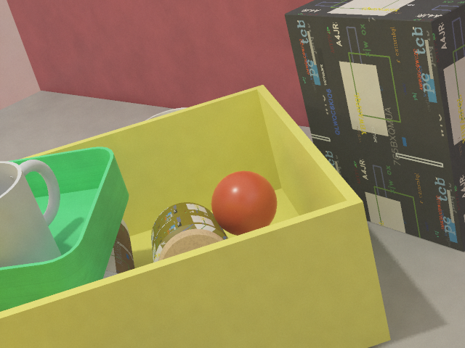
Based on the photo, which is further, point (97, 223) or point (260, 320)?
point (97, 223)

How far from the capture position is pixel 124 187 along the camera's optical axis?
0.699 meters

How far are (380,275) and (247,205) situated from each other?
13.0cm

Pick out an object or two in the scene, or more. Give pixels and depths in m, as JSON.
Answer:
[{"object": "mug", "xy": [25, 215], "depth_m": 0.590}]

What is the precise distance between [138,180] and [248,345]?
29.7 centimetres

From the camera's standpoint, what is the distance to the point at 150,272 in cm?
51.3

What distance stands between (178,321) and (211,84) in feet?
1.989

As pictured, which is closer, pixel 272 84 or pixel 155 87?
pixel 272 84

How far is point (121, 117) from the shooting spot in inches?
47.44

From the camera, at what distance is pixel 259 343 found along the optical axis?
0.552 metres

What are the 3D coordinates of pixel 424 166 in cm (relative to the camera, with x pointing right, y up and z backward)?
(16.1, 0.6, -64.2)

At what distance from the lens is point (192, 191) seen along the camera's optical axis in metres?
0.817

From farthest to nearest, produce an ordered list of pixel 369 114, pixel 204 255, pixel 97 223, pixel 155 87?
pixel 155 87, pixel 369 114, pixel 97 223, pixel 204 255

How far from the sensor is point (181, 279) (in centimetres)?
52.0

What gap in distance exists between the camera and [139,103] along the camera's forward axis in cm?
125.1

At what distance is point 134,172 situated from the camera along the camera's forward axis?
79.6 cm

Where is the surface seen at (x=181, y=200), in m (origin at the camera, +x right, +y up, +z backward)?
(-0.055, -0.028, -0.819)

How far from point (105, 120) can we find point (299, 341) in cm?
72.6
